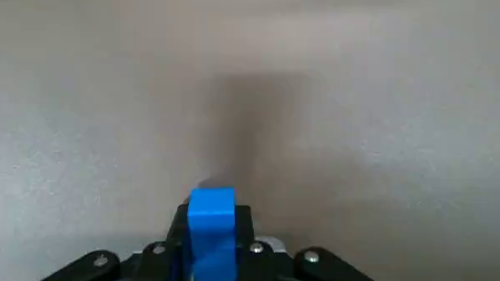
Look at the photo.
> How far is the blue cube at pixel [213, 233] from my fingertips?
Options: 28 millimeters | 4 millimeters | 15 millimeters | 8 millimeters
28 millimeters
